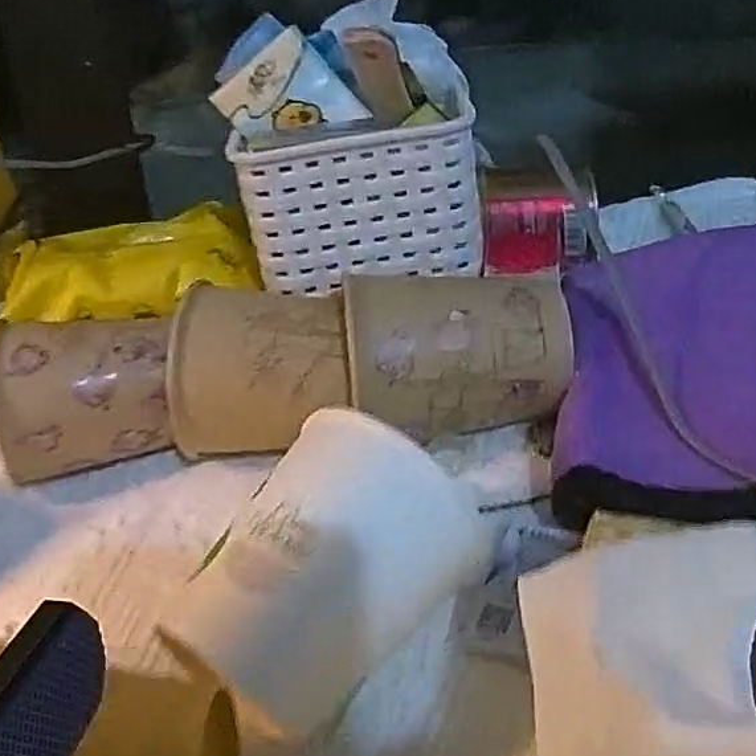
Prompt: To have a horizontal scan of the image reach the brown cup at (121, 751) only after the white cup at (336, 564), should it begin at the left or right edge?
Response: right

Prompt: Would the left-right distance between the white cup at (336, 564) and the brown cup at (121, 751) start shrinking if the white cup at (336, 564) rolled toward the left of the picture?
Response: yes

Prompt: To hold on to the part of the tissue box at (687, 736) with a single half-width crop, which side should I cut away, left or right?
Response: left

